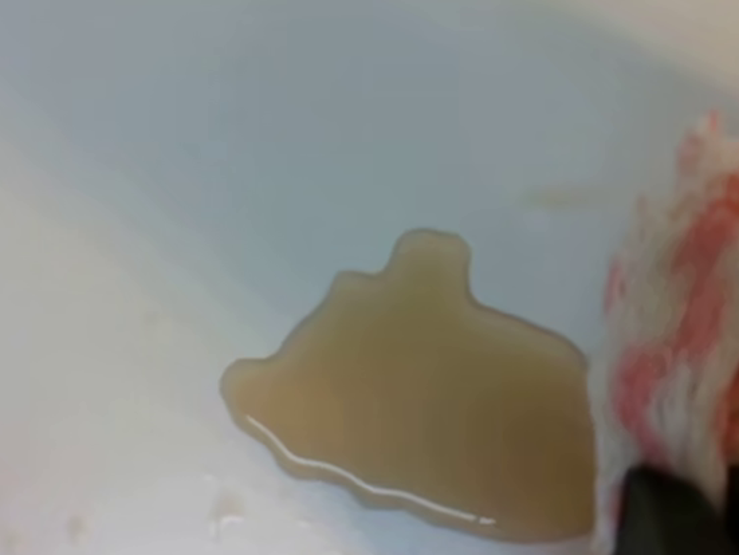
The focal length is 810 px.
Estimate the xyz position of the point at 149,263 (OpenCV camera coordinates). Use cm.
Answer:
(-4.9, -0.3, 18.0)

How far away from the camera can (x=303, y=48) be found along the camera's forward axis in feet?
0.537

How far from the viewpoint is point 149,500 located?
190 mm

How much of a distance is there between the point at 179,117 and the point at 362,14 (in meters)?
0.045

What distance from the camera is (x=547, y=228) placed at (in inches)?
5.99

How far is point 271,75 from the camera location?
6.55 inches

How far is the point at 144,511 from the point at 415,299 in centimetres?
8.5

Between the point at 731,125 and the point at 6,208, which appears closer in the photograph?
the point at 731,125

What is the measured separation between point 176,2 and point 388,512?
115 millimetres

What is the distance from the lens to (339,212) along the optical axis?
0.543ft

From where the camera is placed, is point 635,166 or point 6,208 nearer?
point 635,166

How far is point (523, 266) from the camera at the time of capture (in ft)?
0.506

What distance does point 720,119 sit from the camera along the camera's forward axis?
0.140 meters

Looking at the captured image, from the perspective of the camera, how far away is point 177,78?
173mm

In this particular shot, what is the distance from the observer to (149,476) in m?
0.188

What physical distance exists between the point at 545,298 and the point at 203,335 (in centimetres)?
7.4

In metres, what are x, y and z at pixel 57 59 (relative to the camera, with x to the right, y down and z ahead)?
(-0.068, -0.047, 0.180)

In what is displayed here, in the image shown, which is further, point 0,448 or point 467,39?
point 0,448

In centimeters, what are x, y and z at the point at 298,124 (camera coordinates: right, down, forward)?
(-1.4, -3.1, 16.6)

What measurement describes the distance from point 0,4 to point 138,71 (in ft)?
0.121

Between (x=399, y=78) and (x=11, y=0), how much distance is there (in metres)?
0.089
